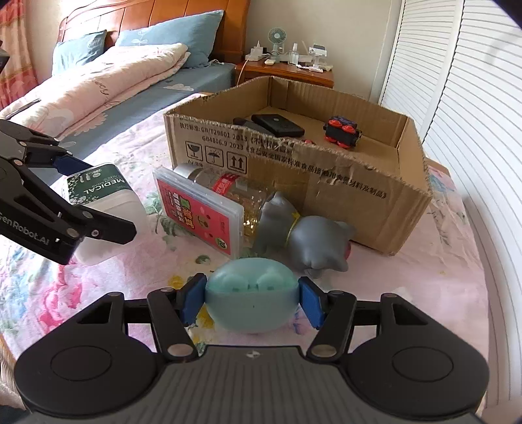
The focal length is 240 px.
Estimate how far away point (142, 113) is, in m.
0.616
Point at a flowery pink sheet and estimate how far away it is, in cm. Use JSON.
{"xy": [436, 271], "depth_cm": 19.1}
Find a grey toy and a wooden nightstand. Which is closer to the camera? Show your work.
Grey toy: at (316, 243), depth ≈ 16.2 cm
Wooden nightstand: at (254, 69), depth ≈ 98.6 cm
Compare the depths: 16.2 < 98.6
Answer: grey toy
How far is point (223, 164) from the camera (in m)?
0.221
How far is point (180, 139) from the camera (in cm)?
22.4
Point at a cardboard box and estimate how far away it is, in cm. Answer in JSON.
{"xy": [374, 187], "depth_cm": 16.3}
